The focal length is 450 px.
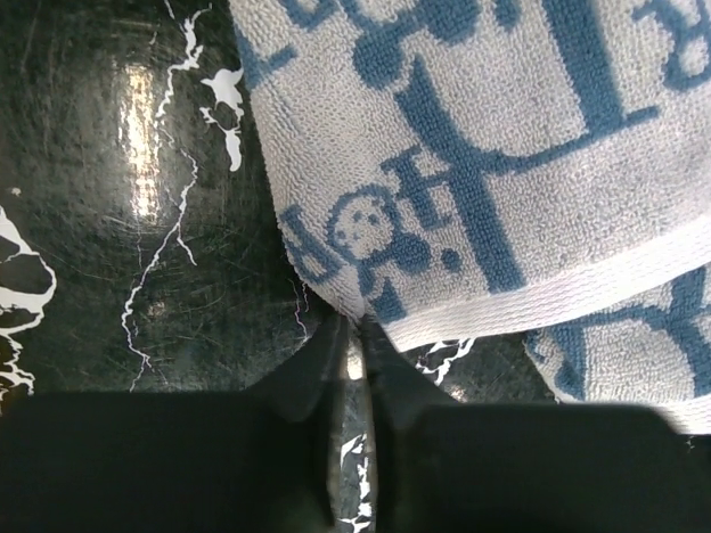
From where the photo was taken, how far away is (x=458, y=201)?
0.396 ft

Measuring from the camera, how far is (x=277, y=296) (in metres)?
0.14

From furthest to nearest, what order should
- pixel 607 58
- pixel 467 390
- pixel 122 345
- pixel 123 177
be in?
pixel 467 390
pixel 122 345
pixel 123 177
pixel 607 58

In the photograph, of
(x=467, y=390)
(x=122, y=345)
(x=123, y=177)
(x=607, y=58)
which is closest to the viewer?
(x=607, y=58)

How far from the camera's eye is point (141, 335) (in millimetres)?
143

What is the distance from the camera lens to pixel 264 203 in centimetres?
13.2

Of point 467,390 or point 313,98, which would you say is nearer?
point 313,98

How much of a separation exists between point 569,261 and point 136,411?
4.57 inches

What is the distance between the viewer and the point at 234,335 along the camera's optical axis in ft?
0.49

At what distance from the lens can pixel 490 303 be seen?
130 millimetres

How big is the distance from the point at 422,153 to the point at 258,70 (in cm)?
4.6

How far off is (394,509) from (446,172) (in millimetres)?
83

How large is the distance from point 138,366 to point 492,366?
12.8cm

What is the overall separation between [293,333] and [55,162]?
85 millimetres

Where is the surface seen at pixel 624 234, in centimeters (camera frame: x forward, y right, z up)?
(11.7, 7.2, 0.9)

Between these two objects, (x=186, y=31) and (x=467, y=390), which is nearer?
(x=186, y=31)

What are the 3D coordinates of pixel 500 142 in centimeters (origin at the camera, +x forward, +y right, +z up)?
(11.3, 3.7, 3.2)

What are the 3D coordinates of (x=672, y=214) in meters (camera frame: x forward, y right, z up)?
(0.115, 0.083, 0.014)

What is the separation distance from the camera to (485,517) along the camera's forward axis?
0.03m

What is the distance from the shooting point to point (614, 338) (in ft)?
0.43

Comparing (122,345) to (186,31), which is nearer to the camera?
(186,31)

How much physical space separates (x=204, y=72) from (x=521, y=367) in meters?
0.15

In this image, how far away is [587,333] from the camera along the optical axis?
0.436ft
